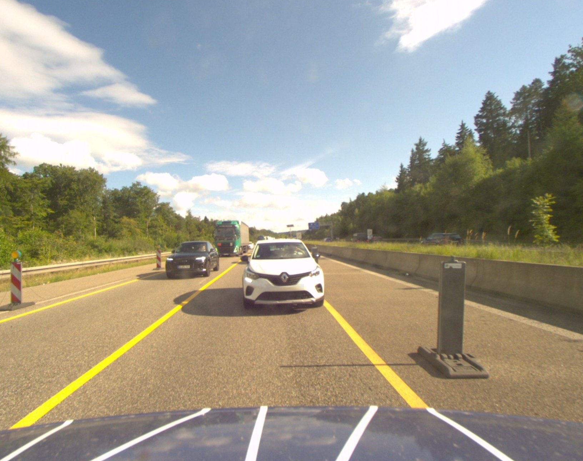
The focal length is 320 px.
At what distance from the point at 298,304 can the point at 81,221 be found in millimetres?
82309

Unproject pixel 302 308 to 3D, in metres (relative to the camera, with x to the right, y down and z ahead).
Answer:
(0.23, 1.86, 7.67)

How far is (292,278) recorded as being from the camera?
22.4 ft

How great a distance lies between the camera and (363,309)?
293 inches

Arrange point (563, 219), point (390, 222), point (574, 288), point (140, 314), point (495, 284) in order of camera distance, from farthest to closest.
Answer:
point (390, 222)
point (563, 219)
point (495, 284)
point (140, 314)
point (574, 288)

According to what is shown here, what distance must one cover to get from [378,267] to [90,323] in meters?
13.5

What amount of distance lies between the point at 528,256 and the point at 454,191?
44.5m

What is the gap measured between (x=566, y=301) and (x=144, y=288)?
12.1 meters

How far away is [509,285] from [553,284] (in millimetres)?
1161

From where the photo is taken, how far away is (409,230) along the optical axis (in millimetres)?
66342

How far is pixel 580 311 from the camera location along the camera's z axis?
6.21 m

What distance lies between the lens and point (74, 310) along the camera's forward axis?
793 cm

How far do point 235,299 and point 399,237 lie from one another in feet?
225

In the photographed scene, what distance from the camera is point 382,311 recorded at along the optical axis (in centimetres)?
728

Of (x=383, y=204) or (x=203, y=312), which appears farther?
(x=383, y=204)

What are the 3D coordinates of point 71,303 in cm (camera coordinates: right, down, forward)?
(-650, 213, 893)

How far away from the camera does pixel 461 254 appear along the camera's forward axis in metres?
10.6

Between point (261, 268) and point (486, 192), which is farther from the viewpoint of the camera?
point (486, 192)

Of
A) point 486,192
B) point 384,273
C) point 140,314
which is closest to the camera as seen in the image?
point 140,314

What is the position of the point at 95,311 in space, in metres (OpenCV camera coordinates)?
(-5.09, 2.10, 7.90)

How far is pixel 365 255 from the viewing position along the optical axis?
20.0 meters

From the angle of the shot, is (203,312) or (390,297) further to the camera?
(390,297)

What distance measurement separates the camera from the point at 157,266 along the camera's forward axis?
23037 millimetres
